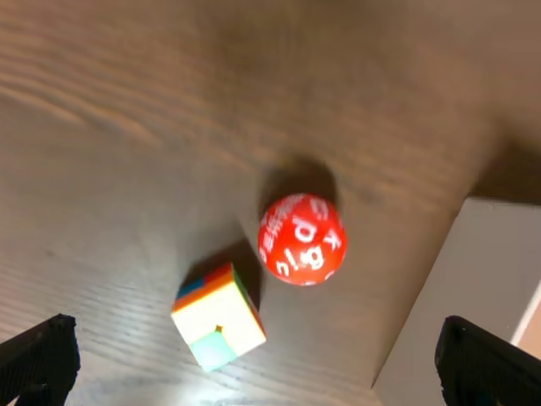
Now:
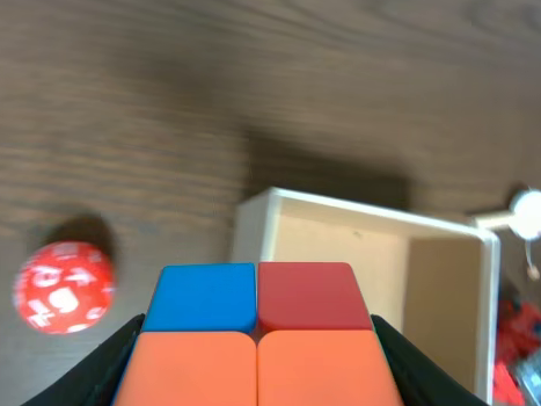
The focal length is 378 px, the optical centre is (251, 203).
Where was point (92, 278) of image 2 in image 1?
[338, 243]
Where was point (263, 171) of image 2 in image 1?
[501, 168]
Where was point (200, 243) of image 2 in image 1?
[415, 226]
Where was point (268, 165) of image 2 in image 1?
[507, 164]
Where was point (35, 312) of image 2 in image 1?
[286, 260]
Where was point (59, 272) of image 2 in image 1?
[315, 230]
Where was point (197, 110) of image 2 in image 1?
[454, 86]
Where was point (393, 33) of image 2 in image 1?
out of view
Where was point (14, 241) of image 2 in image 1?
[249, 177]
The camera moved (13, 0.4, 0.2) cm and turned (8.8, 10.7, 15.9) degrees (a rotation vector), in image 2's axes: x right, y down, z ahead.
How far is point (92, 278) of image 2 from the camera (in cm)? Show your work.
Same point in image 1: (338, 243)
Lens distortion: small
Corrected for the turn = (338, 243) rotated by (-8.8, -10.7, -15.9) degrees = (283, 285)
Disparity in x = 283 − 92 = 191 px
Pixels from centre = 283 − 251 = 32 px
Depth = (focal length × move right − pixels from centre × move ahead) / disparity = (378 × 13 − 32 × 0.2) / 191 = (4914 − 6.4) / 191 = 4907.6 / 191 = 25.7 cm
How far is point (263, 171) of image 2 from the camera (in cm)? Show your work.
Same point in image 1: (501, 168)
Lens distortion: small
Corrected for the turn = (501, 168) rotated by (-8.8, -10.7, -15.9) degrees = (399, 175)
Disparity in x = 399 − 263 = 136 px
Pixels from centre = 399 − 251 = 148 px
Depth = (focal length × move right − pixels from centre × move ahead) / disparity = (378 × 13 − 148 × 0.2) / 136 = (4914 − 29.6) / 136 = 4884.4 / 136 = 35.9 cm
